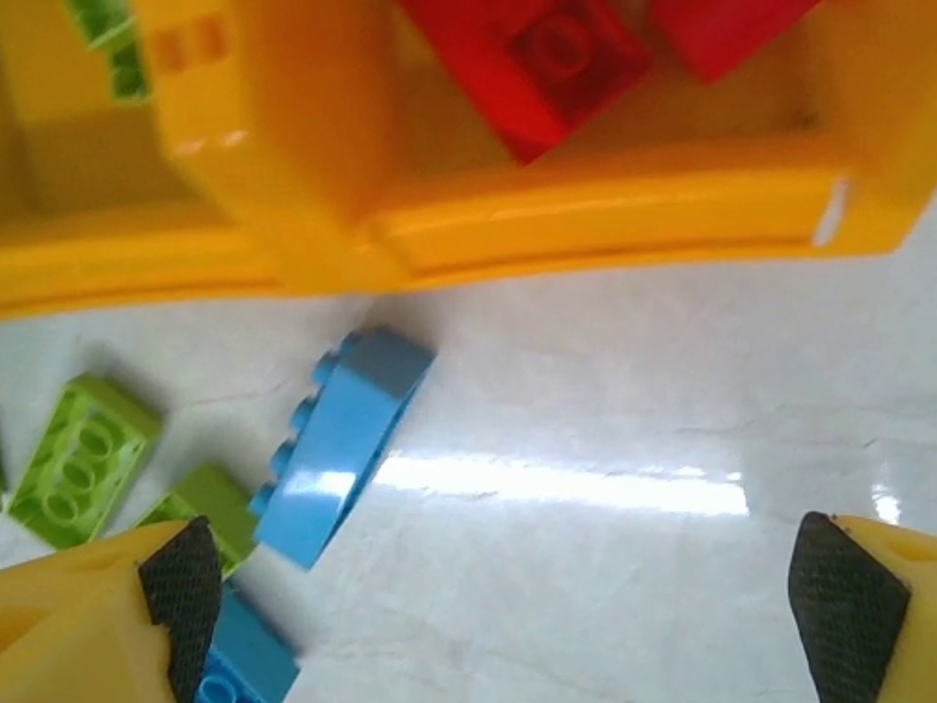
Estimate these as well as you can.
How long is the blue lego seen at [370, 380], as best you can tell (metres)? approx. 0.07m
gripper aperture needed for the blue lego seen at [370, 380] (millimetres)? approx. 25mm
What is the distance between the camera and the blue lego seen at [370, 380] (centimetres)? approx. 18cm
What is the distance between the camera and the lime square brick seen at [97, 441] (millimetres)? approx. 238mm
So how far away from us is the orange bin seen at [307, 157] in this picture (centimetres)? approx. 13cm
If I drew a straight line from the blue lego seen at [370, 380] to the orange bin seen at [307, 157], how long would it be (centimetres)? approx. 7cm
